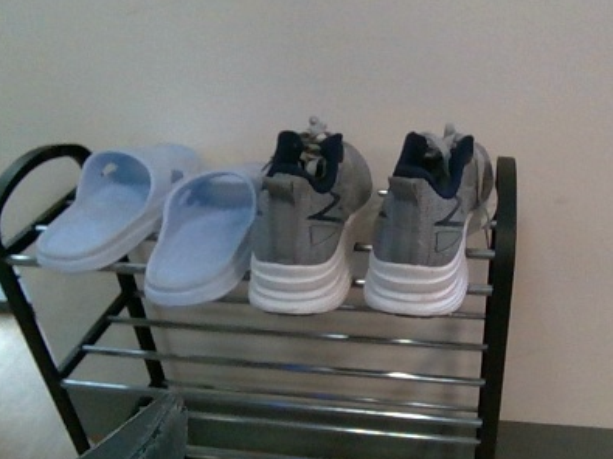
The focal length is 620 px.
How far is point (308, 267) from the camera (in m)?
0.520
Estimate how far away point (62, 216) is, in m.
0.577
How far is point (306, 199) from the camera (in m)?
0.492
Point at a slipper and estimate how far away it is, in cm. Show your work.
Pixel: (124, 185)
Endpoints: (64, 272), (157, 146)
Size in the image = sqrt((157 - 64)^2 + (272 - 146)^2) = 157 px
Actual size ≈ 14.2 cm
Depth = focal length * actual size / size in the image = 620 * 14.2 / 157 = 56.1 cm
